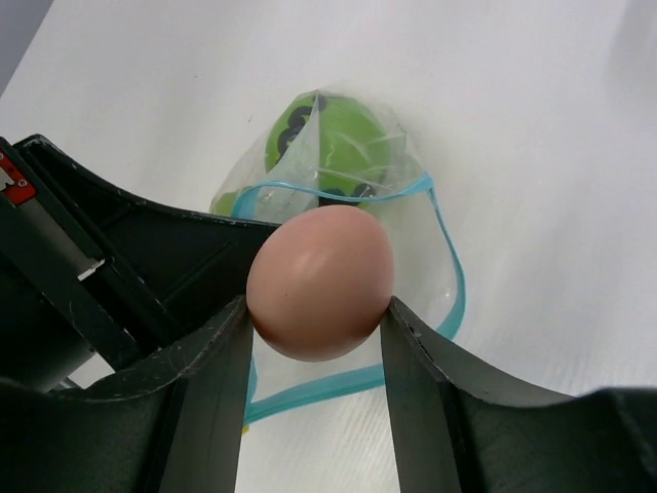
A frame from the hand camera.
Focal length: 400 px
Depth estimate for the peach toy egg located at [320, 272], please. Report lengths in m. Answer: 0.116 m
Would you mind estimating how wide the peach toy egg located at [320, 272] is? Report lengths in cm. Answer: 4.9 cm
